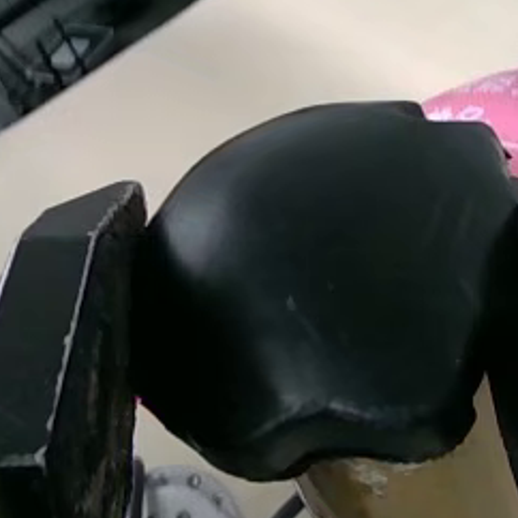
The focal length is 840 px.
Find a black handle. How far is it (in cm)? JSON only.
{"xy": [320, 283], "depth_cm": 7.6}
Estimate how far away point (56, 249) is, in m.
0.076
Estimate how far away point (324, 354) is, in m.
0.072
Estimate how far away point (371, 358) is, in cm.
7.2
